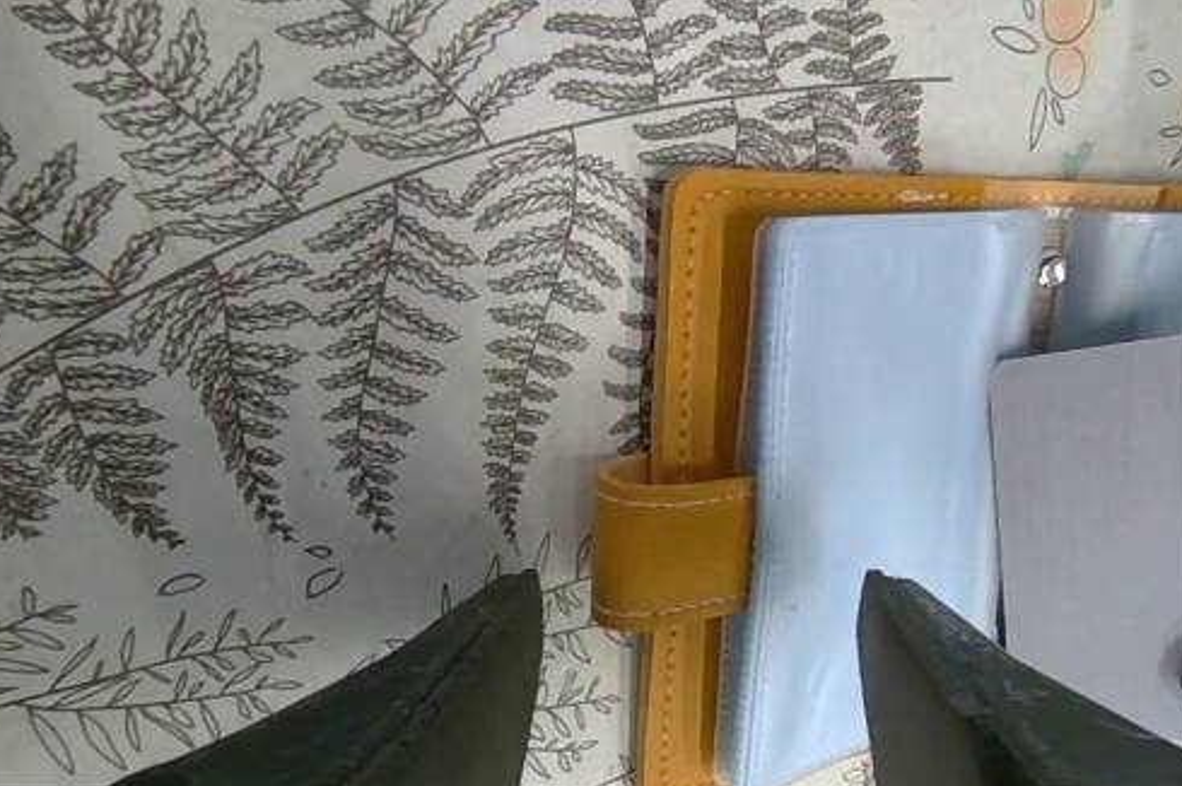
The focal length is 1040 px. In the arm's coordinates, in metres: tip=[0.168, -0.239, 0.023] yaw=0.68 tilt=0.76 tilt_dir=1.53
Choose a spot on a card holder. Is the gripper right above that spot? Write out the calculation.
Card holder: pixel (896, 292)
Where the gripper would land: (685, 589)
Gap right in the image ≈ 0.034 m
Gap up in the image ≈ 0.042 m
Image right, in the arm's axes = (cos(yaw), sin(yaw)) = (cos(0.68), sin(0.68)) = (0.778, 0.629)
Image up, in the arm's axes = (-sin(yaw), cos(yaw)) = (-0.629, 0.778)
Move = gap right × image right + gap up × image up = 0.034 × (0.778, 0.629) + 0.042 × (-0.629, 0.778) = (0.000, 0.054) m
Goal = tip + move = (0.168, -0.239) + (0.000, 0.054) = (0.168, -0.185) m
Distance to move = √(0.000² + 0.054²) = 0.054 m
Lined up (within 0.02 m)? 0.054 ≥ 0.02, so no
